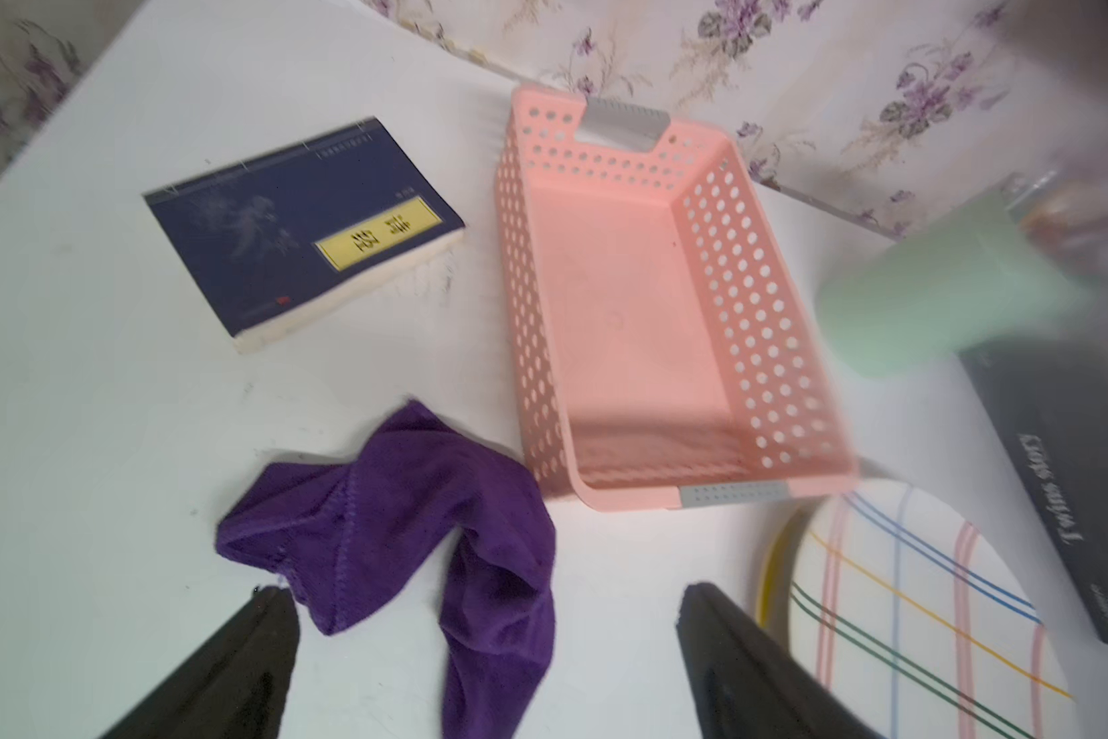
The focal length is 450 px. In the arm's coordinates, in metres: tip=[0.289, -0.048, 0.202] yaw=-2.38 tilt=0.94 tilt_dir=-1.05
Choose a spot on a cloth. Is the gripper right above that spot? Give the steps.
Cloth: pixel (414, 532)
Going straight down, the gripper lands at: (392, 584)
Error right in the image ≈ 0.009 m
Error up in the image ≈ 0.025 m
Image right, in the arm's axes = (cos(yaw), sin(yaw)) = (cos(-2.38), sin(-2.38)) = (-0.724, -0.690)
Image up, in the arm's axes = (-sin(yaw), cos(yaw)) = (0.690, -0.724)
Move = error right · image right + error up · image up = 0.009 · (-0.724, -0.690) + 0.025 · (0.690, -0.724) = (0.011, -0.024) m
Target = tip + move = (0.289, -0.048) + (0.011, -0.024) = (0.300, -0.072) m
Length of the move = √(0.011² + (-0.024)²) = 0.026 m
Lined up (within 0.02 m)? 0.026 ≥ 0.02, so no
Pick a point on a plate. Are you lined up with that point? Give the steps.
Plate: pixel (900, 614)
Going straight down, the gripper lands at: (392, 584)
Error right in the image ≈ 0.354 m
Error up in the image ≈ -0.021 m
Image right, in the arm's axes = (cos(yaw), sin(yaw)) = (cos(-2.38), sin(-2.38)) = (-0.724, -0.690)
Image up, in the arm's axes = (-sin(yaw), cos(yaw)) = (0.690, -0.724)
Move = error right · image right + error up · image up = 0.354 · (-0.724, -0.690) + (-0.021) · (0.690, -0.724) = (-0.271, -0.229) m
Target = tip + move = (0.289, -0.048) + (-0.271, -0.229) = (0.018, -0.277) m
Length of the move = √((-0.271)² + (-0.229)²) = 0.355 m
Lined up (within 0.02 m)? 0.355 ≥ 0.02, so no
